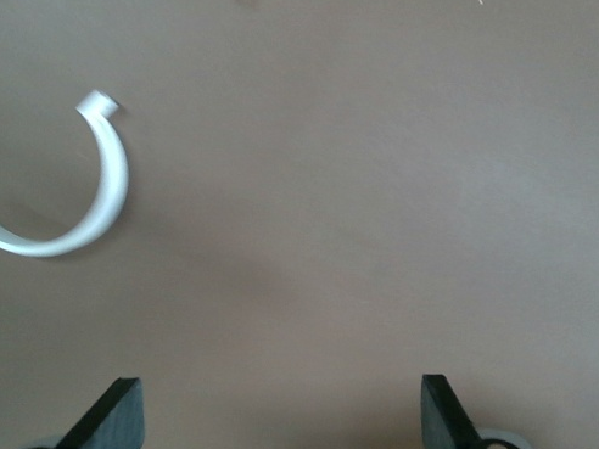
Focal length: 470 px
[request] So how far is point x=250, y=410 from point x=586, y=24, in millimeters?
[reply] 496 mm
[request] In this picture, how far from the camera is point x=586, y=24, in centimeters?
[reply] 42.3 cm
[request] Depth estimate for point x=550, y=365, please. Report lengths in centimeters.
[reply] 46.6 cm
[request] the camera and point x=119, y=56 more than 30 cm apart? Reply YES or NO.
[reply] YES
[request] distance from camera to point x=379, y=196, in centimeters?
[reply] 45.3 cm
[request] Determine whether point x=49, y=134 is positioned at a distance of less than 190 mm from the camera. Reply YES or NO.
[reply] NO
